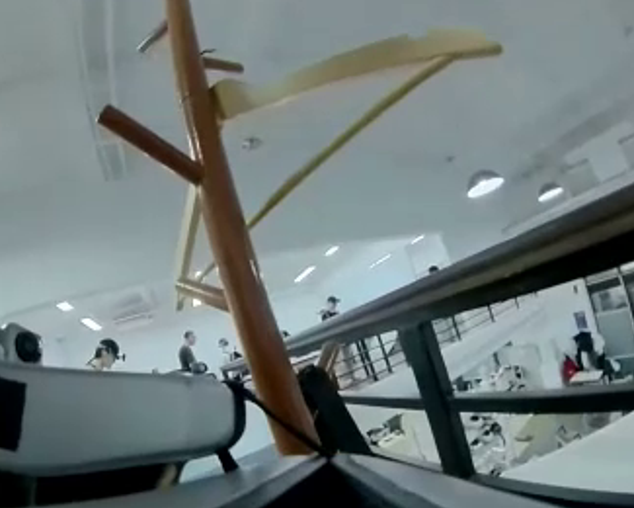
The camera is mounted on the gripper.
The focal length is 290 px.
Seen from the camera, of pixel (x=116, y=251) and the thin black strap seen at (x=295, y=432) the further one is pixel (x=116, y=251).
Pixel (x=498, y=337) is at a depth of 478 cm.
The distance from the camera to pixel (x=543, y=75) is 303 cm.
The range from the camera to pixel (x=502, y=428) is 420 cm.
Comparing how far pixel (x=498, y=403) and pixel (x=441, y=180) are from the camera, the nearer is pixel (x=498, y=403).
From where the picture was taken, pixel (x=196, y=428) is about 7 cm away.
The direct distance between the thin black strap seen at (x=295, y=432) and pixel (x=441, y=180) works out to 491 cm.
